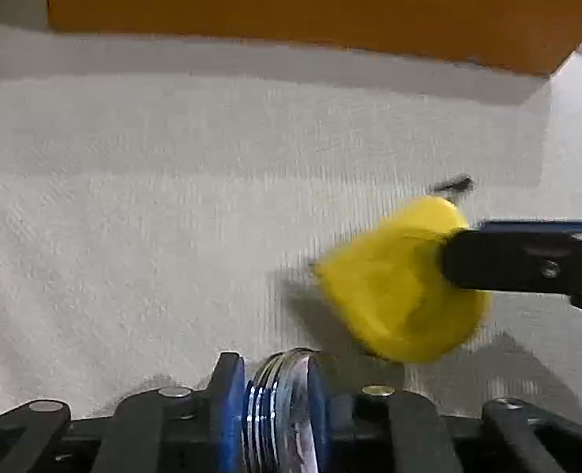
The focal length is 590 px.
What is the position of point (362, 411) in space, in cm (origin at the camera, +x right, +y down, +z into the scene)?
(1.3, 3.3, 10.8)

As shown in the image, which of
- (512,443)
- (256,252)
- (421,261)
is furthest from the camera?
(256,252)

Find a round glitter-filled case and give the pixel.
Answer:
[286, 435]

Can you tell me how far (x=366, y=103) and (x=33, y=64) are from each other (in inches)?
6.35

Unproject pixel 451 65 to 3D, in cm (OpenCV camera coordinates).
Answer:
(9.2, -9.7, 32.0)

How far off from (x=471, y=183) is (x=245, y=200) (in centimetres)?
11.0

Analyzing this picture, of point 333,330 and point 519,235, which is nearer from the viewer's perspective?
point 519,235

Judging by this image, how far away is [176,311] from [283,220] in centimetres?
5.9

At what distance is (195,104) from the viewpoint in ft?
0.852

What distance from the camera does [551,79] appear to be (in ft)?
1.134

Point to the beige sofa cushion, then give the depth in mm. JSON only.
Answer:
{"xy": [133, 204], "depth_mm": 227}

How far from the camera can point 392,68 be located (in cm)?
30.5

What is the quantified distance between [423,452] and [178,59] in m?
0.234

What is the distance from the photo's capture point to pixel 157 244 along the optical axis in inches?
8.69

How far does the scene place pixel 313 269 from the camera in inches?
9.11

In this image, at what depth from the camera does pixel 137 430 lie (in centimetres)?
9.0

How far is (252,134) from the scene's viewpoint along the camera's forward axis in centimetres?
25.8

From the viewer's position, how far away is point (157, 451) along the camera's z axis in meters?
0.084

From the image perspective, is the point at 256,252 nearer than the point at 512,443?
No
